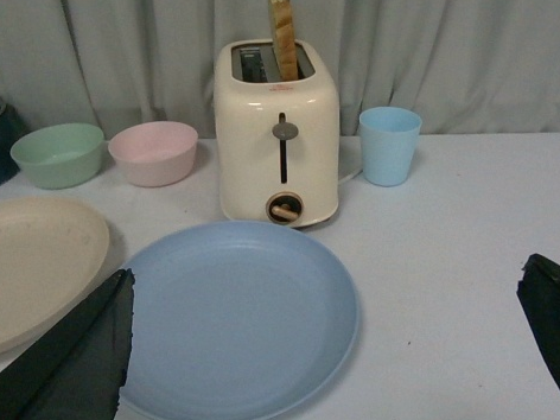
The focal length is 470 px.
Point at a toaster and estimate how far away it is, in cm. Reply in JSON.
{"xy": [277, 127], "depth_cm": 45.1}
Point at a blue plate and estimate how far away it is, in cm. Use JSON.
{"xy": [248, 317], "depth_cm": 42.0}
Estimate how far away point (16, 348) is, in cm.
39.4
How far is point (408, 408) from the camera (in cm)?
34.8
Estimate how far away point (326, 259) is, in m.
0.456
